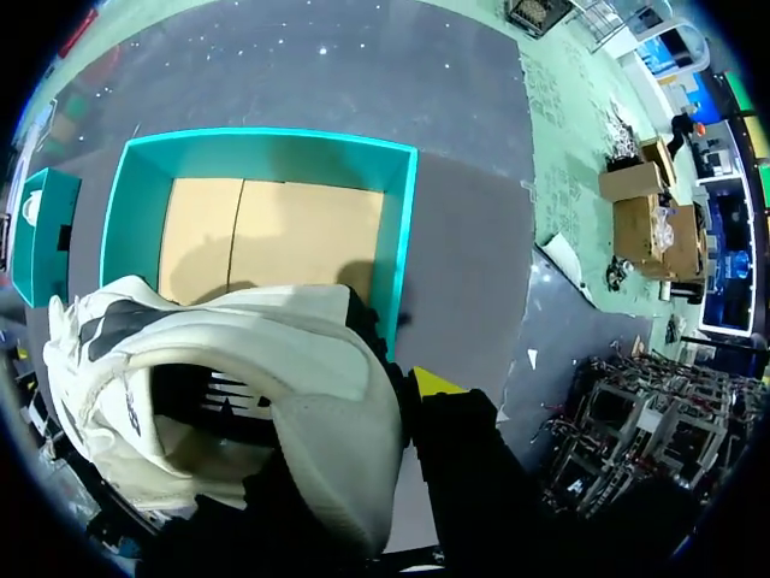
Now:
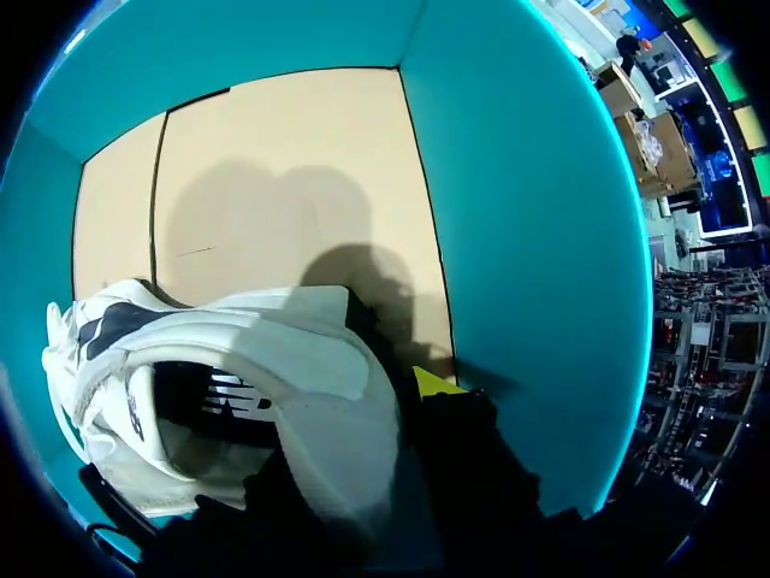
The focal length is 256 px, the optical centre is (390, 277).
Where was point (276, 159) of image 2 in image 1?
[303, 243]
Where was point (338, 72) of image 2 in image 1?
[347, 191]
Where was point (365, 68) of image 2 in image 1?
[364, 189]
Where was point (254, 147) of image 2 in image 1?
[293, 232]
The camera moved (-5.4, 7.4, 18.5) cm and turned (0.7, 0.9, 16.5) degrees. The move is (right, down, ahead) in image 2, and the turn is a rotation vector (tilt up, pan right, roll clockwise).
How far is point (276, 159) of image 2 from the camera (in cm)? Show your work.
Same point in image 1: (303, 243)
Lens distortion: too large to triangulate
Depth by eye ~ 14.7 cm
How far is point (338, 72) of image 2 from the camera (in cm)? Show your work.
Same point in image 1: (347, 191)
Lens distortion: too large to triangulate
Depth by eye ~ 15.7 cm
